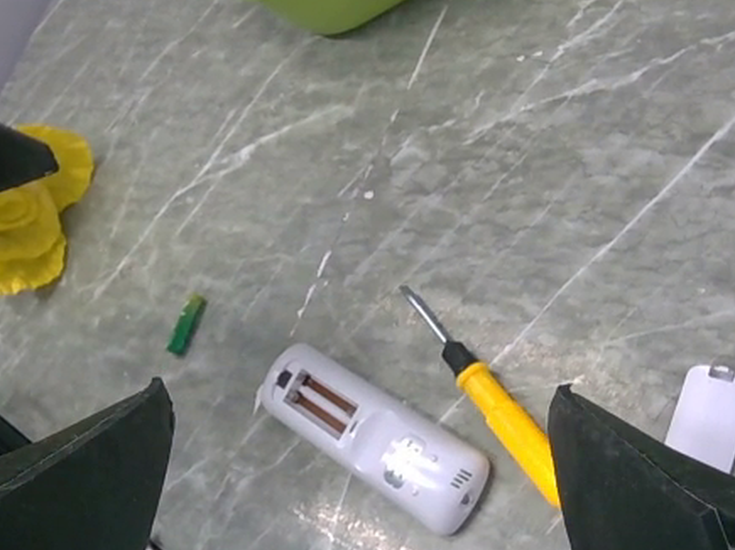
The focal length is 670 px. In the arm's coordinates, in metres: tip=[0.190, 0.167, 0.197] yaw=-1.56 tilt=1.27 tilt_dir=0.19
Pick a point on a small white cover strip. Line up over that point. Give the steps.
Small white cover strip: at (712, 414)
Going straight down, the gripper lands at: (576, 484)
Gap right in the image ≈ 0.061 m
Gap up in the image ≈ 0.026 m
Image right, in the arm's axes = (cos(yaw), sin(yaw)) = (cos(-1.56), sin(-1.56)) = (0.011, -1.000)
Image up, in the arm's axes = (-sin(yaw), cos(yaw)) = (1.000, 0.011)
Move = gap right × image right + gap up × image up = 0.061 × (0.011, -1.000) + 0.026 × (1.000, 0.011) = (0.027, -0.061) m
Target = tip + move = (0.190, 0.167) + (0.027, -0.061) = (0.217, 0.106) m
Distance to move = √(0.027² + (-0.061)²) = 0.067 m
Already lined up (within 0.02 m)? 0.067 ≥ 0.02, so no
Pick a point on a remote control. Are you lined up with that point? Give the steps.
Remote control: at (372, 461)
Going straight down, the gripper lands at: (576, 484)
Gap right in the image ≈ -0.095 m
Gap up in the image ≈ 0.014 m
Image right, in the arm's axes = (cos(yaw), sin(yaw)) = (cos(-1.56), sin(-1.56)) = (0.011, -1.000)
Image up, in the arm's axes = (-sin(yaw), cos(yaw)) = (1.000, 0.011)
Move = gap right × image right + gap up × image up = -0.095 × (0.011, -1.000) + 0.014 × (1.000, 0.011) = (0.013, 0.095) m
Target = tip + move = (0.190, 0.167) + (0.013, 0.095) = (0.203, 0.262) m
Distance to move = √(0.013² + 0.095²) = 0.096 m
Lined up (within 0.02 m)? 0.096 ≥ 0.02, so no
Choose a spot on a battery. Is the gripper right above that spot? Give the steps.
Battery: at (185, 324)
Going straight down, the gripper lands at: (576, 484)
Gap right in the image ≈ -0.251 m
Gap up in the image ≈ 0.117 m
Image right, in the arm's axes = (cos(yaw), sin(yaw)) = (cos(-1.56), sin(-1.56)) = (0.011, -1.000)
Image up, in the arm's axes = (-sin(yaw), cos(yaw)) = (1.000, 0.011)
Move = gap right × image right + gap up × image up = -0.251 × (0.011, -1.000) + 0.117 × (1.000, 0.011) = (0.114, 0.252) m
Target = tip + move = (0.190, 0.167) + (0.114, 0.252) = (0.304, 0.419) m
Distance to move = √(0.114² + 0.252²) = 0.277 m
Lined up (within 0.02 m)? 0.277 ≥ 0.02, so no
